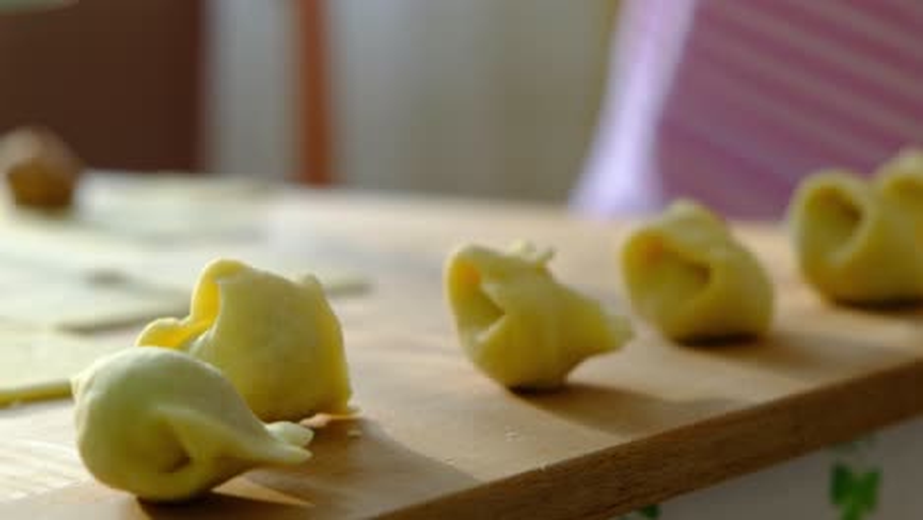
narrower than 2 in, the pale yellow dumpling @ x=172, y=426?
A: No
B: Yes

B

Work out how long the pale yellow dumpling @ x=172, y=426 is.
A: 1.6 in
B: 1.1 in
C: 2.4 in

A

